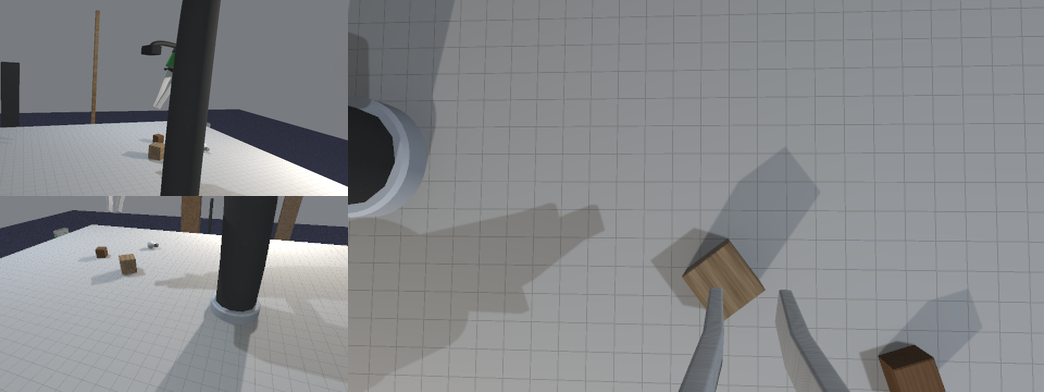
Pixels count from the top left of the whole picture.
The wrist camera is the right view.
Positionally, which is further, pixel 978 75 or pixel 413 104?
pixel 413 104

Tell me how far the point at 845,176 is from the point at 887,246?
2.28 inches

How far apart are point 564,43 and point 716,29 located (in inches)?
4.64

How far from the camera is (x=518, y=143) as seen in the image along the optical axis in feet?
0.991

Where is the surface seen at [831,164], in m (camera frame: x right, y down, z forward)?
(0.099, -0.023, 0.288)

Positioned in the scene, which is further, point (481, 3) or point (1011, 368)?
point (481, 3)

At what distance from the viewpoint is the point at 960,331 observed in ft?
0.910

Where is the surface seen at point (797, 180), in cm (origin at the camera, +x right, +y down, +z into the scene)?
(7.5, -1.2, 28.9)

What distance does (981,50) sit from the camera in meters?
0.285

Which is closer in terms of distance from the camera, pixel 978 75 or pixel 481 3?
pixel 978 75

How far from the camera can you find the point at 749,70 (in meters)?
0.294

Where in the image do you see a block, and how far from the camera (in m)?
[725, 275], 0.251 m

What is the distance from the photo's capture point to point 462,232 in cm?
30.2

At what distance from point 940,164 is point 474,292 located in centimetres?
35.9

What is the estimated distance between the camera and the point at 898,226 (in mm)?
283

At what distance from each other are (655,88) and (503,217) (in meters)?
0.152

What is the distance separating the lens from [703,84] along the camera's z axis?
0.296 m

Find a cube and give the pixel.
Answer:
[910,371]

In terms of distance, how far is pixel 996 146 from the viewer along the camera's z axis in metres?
0.282
